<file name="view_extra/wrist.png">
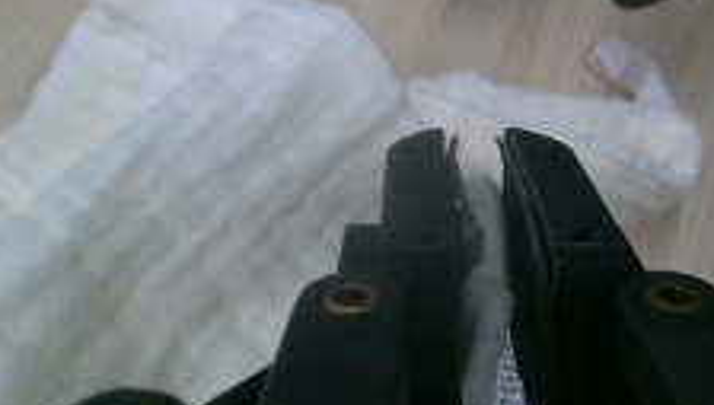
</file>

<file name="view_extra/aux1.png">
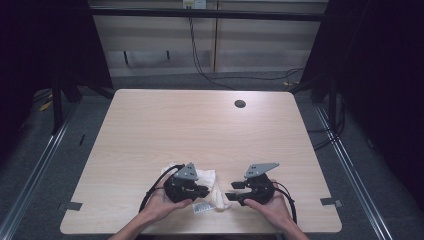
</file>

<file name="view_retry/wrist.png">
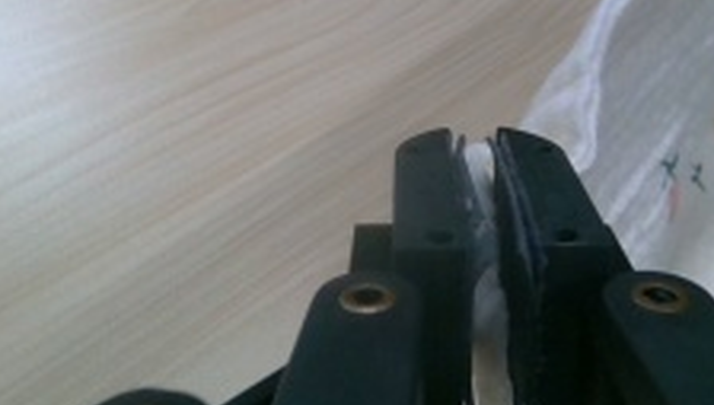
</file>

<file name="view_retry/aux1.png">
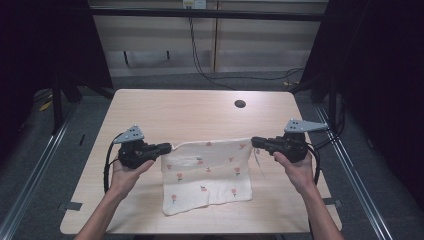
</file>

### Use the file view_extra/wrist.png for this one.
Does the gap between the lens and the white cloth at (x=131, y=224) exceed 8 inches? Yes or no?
No

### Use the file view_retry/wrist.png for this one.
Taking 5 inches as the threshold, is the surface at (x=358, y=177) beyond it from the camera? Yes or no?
Yes

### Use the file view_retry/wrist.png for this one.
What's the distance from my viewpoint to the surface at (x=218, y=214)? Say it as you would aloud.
Eleven inches

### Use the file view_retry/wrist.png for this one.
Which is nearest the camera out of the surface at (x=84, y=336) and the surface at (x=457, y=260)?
The surface at (x=457, y=260)

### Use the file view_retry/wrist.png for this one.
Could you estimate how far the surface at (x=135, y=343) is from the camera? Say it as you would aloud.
Nine inches

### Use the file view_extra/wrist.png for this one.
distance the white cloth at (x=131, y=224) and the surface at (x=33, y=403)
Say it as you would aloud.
One inch

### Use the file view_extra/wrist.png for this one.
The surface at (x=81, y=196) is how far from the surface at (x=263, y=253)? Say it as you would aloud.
One inch

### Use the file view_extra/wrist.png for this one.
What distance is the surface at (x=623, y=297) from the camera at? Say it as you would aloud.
Three inches

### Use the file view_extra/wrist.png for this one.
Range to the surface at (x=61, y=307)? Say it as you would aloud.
Three inches

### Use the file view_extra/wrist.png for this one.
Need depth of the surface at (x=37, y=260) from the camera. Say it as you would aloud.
Three inches

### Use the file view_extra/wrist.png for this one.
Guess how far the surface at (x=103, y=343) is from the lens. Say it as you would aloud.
Four inches

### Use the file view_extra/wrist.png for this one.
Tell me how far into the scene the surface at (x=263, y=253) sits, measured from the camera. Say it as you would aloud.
Four inches

